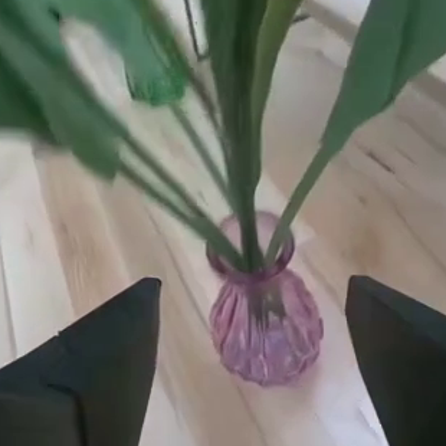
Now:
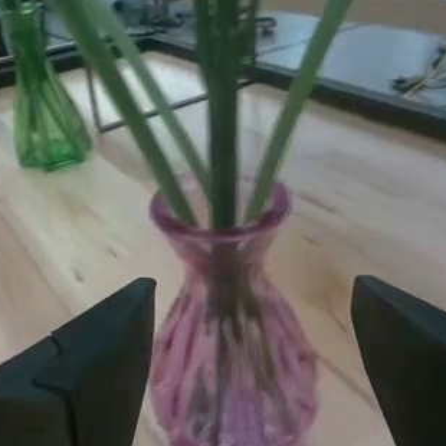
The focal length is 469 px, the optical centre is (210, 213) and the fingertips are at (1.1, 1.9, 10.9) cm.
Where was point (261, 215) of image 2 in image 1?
[275, 260]
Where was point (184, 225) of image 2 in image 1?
[225, 268]
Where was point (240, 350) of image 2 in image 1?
[264, 328]
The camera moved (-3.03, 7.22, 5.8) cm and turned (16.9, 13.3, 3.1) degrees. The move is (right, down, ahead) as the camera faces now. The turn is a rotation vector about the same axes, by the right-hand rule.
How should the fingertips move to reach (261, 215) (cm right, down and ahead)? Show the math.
In image 1: (275, 260)
Lens distortion: small
With the camera's turn undone = (275, 260) rotated by (-16.9, -13.3, -3.1) degrees = (172, 407)
Parallax in y = 407 - 215 = 192 px
Pixels from centre = 407 - 213 = 194 px
Depth = (focal length * move down - pixels from centre * move ahead) / parallax = (469 * 7.22 - 194 * 5.8) / 192 = (3386.18 - 1125.2) / 192 = 2260.98 / 192 = 11.8 cm
Right of the camera = (x - centre x) * depth / focal length = (261 - 210) * 11.8 / 469 = 1.3 cm
Down from the camera = (y - centre y) * depth / focal length = (215 - 213) * 11.8 / 469 = 0.1 cm
From the fingertips = (right, down, depth) - fingertips = (1.3, 0.1, 11.8) - (1.1, 1.9, 10.9) = (0.2, -1.8, 0.9) cm
If I closed now, would that point be between the fingertips? maybe
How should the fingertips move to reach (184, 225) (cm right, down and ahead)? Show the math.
In image 1: (225, 268)
Lens distortion: small
With the camera's turn undone = (225, 268) rotated by (-16.9, -13.3, -3.1) degrees = (118, 423)
Parallax in y = 423 - 225 = 198 px
Pixels from centre = 423 - 213 = 210 px
Depth = (focal length * move down - pixels from centre * move ahead) / parallax = (469 * 7.22 - 210 * 5.8) / 198 = (3386.18 - 1218) / 198 = 2168.18 / 198 = 11.0 cm
Right of the camera = (x - centre x) * depth / focal length = (184 - 210) * 11.0 / 469 = -0.6 cm
Down from the camera = (y - centre y) * depth / focal length = (225 - 213) * 11.0 / 469 = 0.3 cm
From the fingertips = (right, down, depth) - fingertips = (-0.6, 0.3, 11.0) - (1.1, 1.9, 10.9) = (-1.7, -1.6, 0.1) cm
If I closed now, would that point be between the fingertips? maybe
